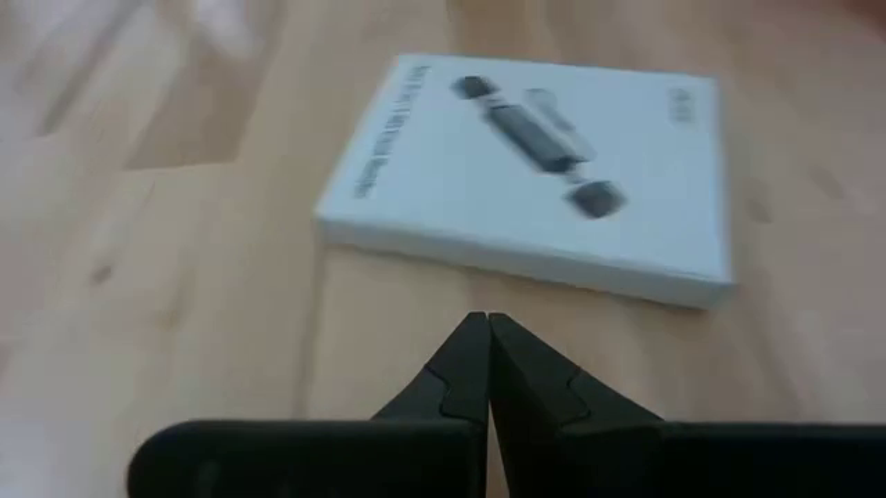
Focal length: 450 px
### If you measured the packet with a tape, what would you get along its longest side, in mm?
115

